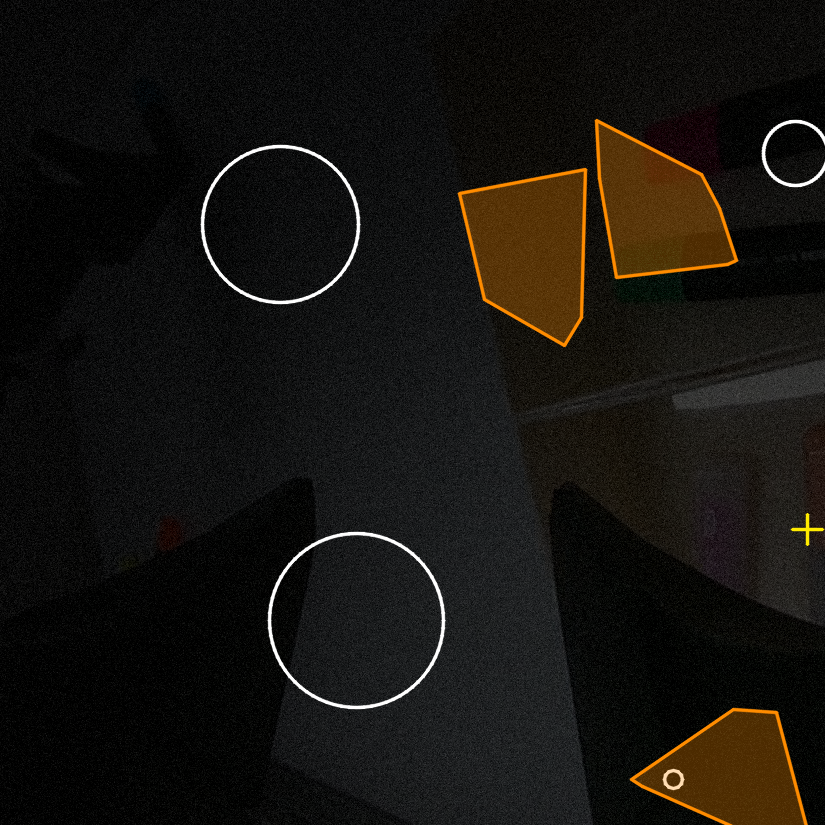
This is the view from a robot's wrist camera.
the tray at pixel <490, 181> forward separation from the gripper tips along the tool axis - 18.1 centimeters.
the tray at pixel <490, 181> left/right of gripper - Right.
